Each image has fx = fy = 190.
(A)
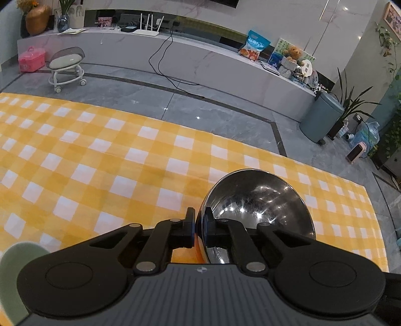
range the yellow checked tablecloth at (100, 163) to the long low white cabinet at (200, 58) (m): 1.218
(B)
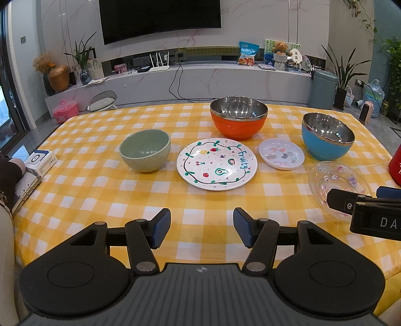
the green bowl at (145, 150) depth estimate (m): 0.354
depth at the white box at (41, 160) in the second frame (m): 0.336
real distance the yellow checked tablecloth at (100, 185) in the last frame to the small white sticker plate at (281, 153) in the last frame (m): 0.353
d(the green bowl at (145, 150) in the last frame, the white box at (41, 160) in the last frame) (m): 0.285
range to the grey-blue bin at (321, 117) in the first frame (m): 1.188
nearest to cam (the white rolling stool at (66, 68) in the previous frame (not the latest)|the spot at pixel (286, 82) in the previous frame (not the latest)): white rolling stool at (66, 68) in the previous frame (not the latest)
